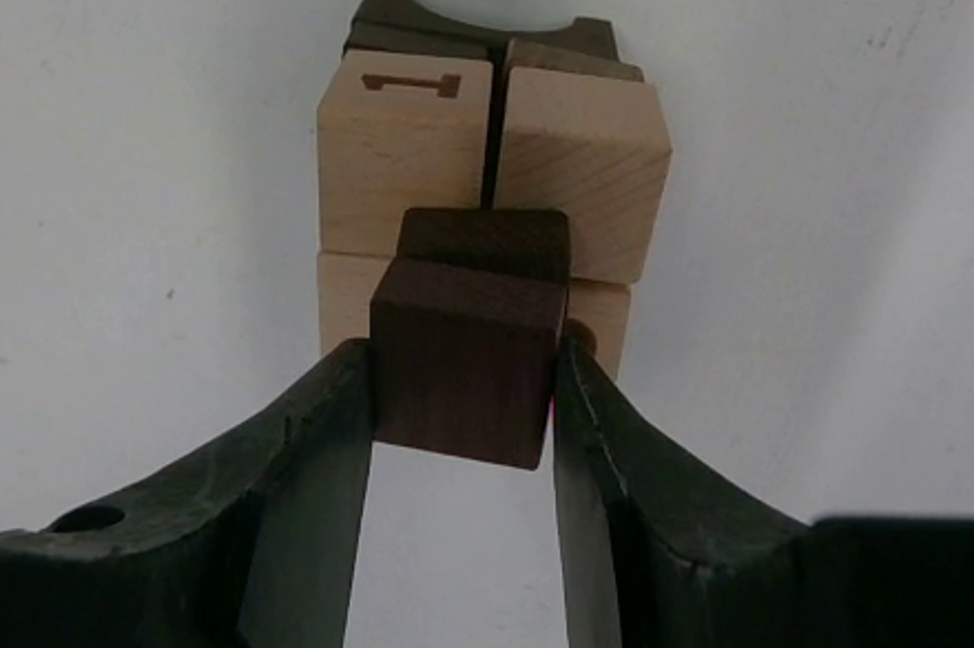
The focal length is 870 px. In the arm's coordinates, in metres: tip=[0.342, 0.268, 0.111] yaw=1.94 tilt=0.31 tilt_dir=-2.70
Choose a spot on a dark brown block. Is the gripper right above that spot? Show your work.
Dark brown block: at (470, 330)
Going straight down, the gripper lands at: (462, 355)
Error right in the image: about 0.002 m
Error up in the image: about 0.010 m
Image right, in the arm's axes = (cos(yaw), sin(yaw)) = (cos(1.94), sin(1.94)) = (-0.361, 0.933)
Image up, in the arm's axes = (-sin(yaw), cos(yaw)) = (-0.933, -0.361)
Move = error right * image right + error up * image up = 0.002 * (-0.361, 0.933) + 0.010 * (-0.933, -0.361) = (-0.010, -0.002) m
New position = tip + move = (0.342, 0.268) + (-0.010, -0.002) = (0.332, 0.266) m
Length of the move = sqrt((-0.010)^2 + (-0.002)^2) = 0.010 m
Lined up (within 0.02 m)? 0.010 < 0.02, so yes
